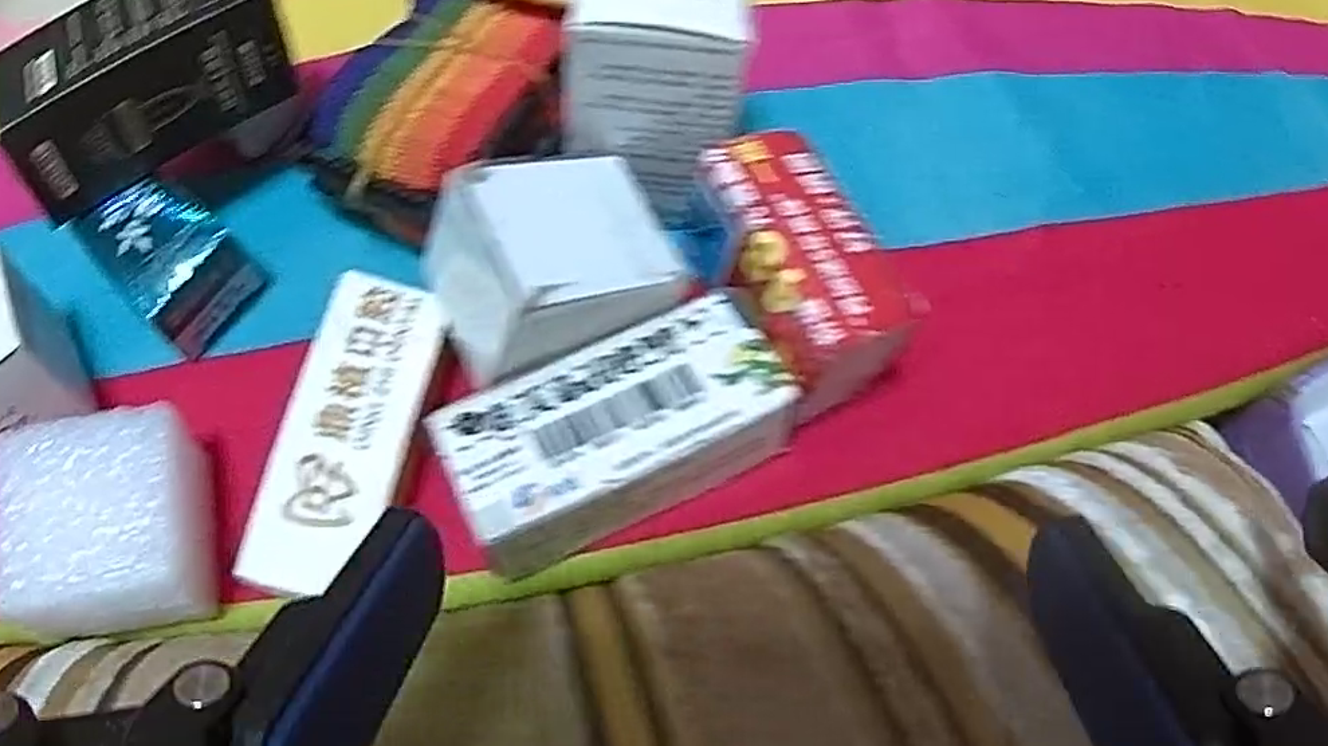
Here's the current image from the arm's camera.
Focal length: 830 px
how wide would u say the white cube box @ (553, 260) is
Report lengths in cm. Looks like 5.7cm.
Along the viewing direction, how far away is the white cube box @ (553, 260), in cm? Maybe 17.5cm.
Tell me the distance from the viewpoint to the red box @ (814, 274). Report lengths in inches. It's about 7.3in away.
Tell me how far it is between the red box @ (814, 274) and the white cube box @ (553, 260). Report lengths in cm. approx 5.7cm
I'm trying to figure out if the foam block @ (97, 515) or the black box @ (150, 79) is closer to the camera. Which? Should be the foam block.
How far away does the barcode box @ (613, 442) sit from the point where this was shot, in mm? Roughly 170mm.
